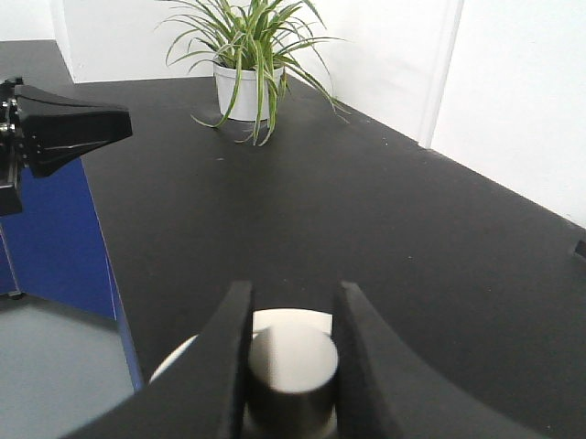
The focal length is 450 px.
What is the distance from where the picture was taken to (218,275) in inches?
23.56

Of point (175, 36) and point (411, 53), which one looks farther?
point (175, 36)

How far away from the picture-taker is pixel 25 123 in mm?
288

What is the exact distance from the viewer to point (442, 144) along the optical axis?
1032 millimetres

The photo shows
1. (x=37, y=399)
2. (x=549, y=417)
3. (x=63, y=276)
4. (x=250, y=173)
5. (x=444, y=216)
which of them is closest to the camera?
(x=549, y=417)

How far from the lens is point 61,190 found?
1263 mm

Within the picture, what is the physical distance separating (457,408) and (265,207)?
2.300 ft

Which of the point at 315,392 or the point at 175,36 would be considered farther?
the point at 175,36

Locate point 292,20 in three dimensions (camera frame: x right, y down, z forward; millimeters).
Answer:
(-18, -594, 1453)

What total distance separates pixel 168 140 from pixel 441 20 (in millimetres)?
643

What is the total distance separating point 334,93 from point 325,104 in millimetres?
98

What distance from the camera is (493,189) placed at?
2.906 ft

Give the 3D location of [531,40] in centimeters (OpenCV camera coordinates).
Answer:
(40.9, -28.9, 80.0)

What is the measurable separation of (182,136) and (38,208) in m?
0.615

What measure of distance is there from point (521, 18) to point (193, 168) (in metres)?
0.658

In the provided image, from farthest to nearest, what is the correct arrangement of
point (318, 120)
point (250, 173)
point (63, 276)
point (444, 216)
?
point (63, 276) → point (318, 120) → point (250, 173) → point (444, 216)

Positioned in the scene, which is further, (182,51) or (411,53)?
(182,51)

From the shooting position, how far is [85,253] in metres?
1.381

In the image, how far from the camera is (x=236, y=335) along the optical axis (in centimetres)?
9.0

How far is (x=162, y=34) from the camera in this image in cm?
136.7

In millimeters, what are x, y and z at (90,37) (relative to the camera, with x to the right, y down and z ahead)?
(-586, -472, 1273)

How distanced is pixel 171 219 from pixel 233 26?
1.921 feet

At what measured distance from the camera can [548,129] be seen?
2.639ft
